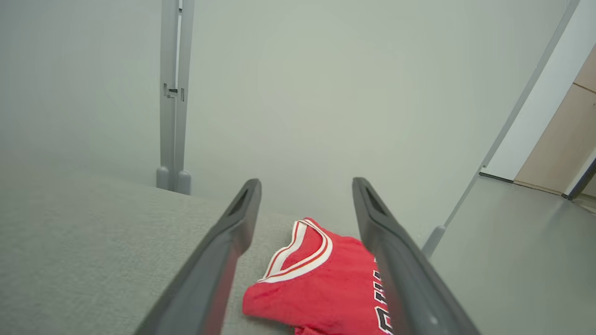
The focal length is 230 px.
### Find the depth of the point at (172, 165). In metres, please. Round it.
0.75

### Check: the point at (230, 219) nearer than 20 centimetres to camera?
Yes

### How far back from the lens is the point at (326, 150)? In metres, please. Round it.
0.73

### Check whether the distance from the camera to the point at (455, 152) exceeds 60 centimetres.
Yes

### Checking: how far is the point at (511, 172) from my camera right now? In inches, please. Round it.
103

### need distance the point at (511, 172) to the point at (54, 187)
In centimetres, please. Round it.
368

